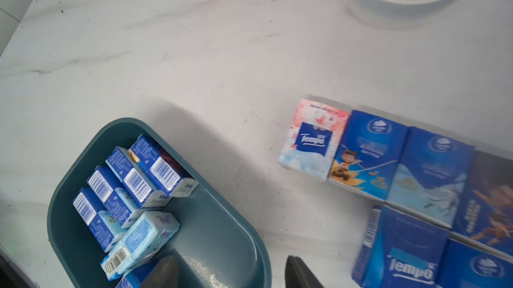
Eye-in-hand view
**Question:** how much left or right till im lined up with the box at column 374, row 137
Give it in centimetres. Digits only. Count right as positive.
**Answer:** 14

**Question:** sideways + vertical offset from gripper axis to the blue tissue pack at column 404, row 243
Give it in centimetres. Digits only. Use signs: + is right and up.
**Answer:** [15, -6]

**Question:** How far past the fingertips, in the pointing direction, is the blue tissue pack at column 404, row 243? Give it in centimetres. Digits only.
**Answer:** 7

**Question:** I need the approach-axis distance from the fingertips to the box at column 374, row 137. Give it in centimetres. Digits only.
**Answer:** 13

